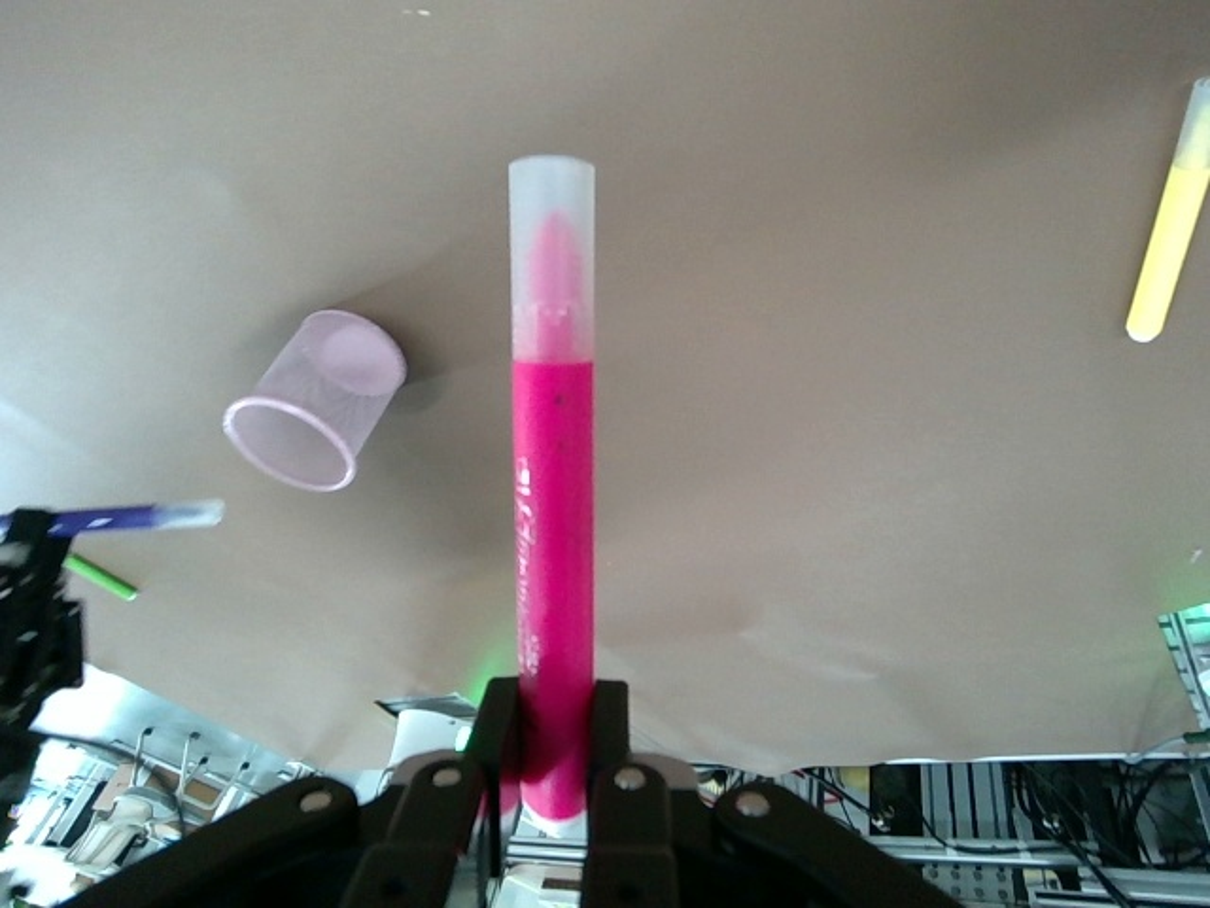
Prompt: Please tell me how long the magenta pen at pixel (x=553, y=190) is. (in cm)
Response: 13.0 cm

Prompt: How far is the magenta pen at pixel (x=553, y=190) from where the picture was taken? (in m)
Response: 0.129 m

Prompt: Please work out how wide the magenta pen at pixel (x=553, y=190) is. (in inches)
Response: 0.6 in

